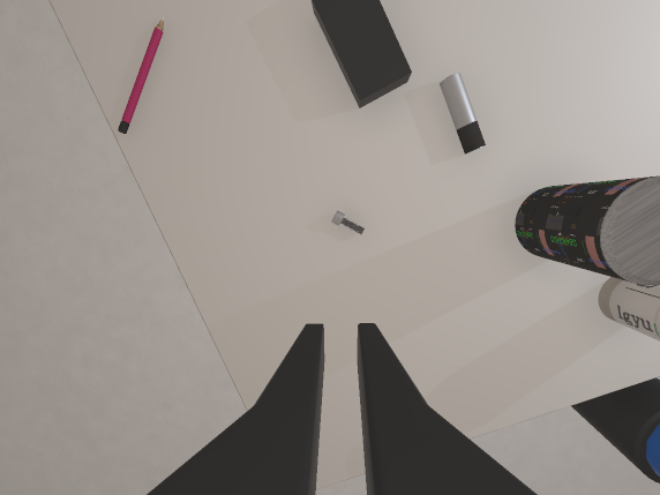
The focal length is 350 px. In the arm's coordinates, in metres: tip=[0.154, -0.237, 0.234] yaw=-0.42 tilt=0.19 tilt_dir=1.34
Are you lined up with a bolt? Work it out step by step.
Bolt: at (342, 220)
Spot straight below the gripper: (349, 243)
Error right in the image ≈ -0.008 m
Error up in the image ≈ 0.022 m
Image right, in the arm's axes = (cos(yaw), sin(yaw)) = (cos(-0.42), sin(-0.42)) = (0.913, -0.408)
Image up, in the arm's axes = (-sin(yaw), cos(yaw)) = (0.408, 0.913)
Move = error right · image right + error up · image up = -0.008 · (0.913, -0.408) + 0.022 · (0.408, 0.913) = (0.002, 0.023) m
Goal = tip + move = (0.154, -0.237) + (0.002, 0.023) = (0.156, -0.214) m
Length of the move = √(0.002² + 0.023²) = 0.023 m
Lined up (within 0.02 m)? 0.023 ≥ 0.02, so no
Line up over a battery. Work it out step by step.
Battery: at (462, 113)
Spot straight below the gripper: (349, 243)
Error right in the image ≈ 0.095 m
Error up in the image ≈ 0.114 m
Image right, in the arm's axes = (cos(yaw), sin(yaw)) = (cos(-0.42), sin(-0.42)) = (0.913, -0.408)
Image up, in the arm's axes = (-sin(yaw), cos(yaw)) = (0.408, 0.913)
Move = error right · image right + error up · image up = 0.095 · (0.913, -0.408) + 0.114 · (0.408, 0.913) = (0.133, 0.065) m
Goal = tip + move = (0.154, -0.237) + (0.133, 0.065) = (0.287, -0.172) m
Length of the move = √(0.133² + 0.065²) = 0.148 m
Already lined up (within 0.02 m)? 0.148 ≥ 0.02, so no
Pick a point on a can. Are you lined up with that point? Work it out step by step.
Can: at (621, 226)
Spot straight below the gripper: (349, 243)
Error right in the image ≈ 0.161 m
Error up in the image ≈ 0.024 m
Image right, in the arm's axes = (cos(yaw), sin(yaw)) = (cos(-0.42), sin(-0.42)) = (0.913, -0.408)
Image up, in the arm's axes = (-sin(yaw), cos(yaw)) = (0.408, 0.913)
Move = error right · image right + error up · image up = 0.161 · (0.913, -0.408) + 0.024 · (0.408, 0.913) = (0.157, -0.044) m
Goal = tip + move = (0.154, -0.237) + (0.157, -0.044) = (0.311, -0.281) m
Length of the move = √(0.157² + (-0.044)²) = 0.163 m
Lined up (within 0.02 m)? 0.163 ≥ 0.02, so no
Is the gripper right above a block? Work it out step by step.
Block: at (361, 40)
Spot straight below the gripper: (349, 243)
Error right in the image ≈ 0.009 m
Error up in the image ≈ 0.168 m
Image right, in the arm's axes = (cos(yaw), sin(yaw)) = (cos(-0.42), sin(-0.42)) = (0.913, -0.408)
Image up, in the arm's axes = (-sin(yaw), cos(yaw)) = (0.408, 0.913)
Move = error right · image right + error up · image up = 0.009 · (0.913, -0.408) + 0.168 · (0.408, 0.913) = (0.077, 0.150) m
Goal = tip + move = (0.154, -0.237) + (0.077, 0.150) = (0.231, -0.087) m
Length of the move = √(0.077² + 0.150²) = 0.169 m
Lined up (within 0.02 m)? 0.169 ≥ 0.02, so no
